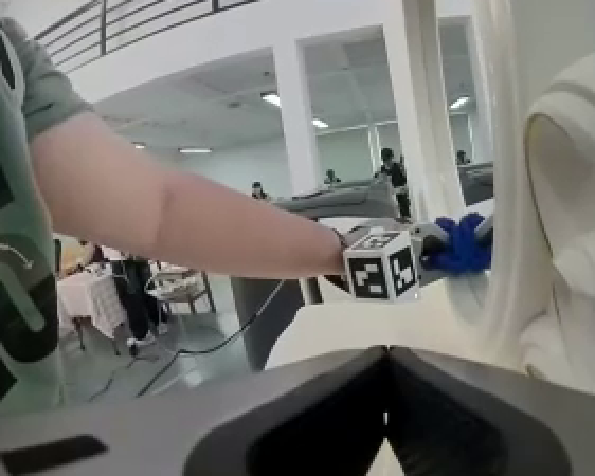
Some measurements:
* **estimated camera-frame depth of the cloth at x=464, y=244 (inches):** 16.6
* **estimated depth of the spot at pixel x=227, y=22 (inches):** 97.7
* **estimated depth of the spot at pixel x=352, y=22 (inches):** 84.6
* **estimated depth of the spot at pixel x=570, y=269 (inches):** 3.8
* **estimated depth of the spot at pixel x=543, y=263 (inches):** 5.0
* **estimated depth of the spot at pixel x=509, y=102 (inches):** 4.5
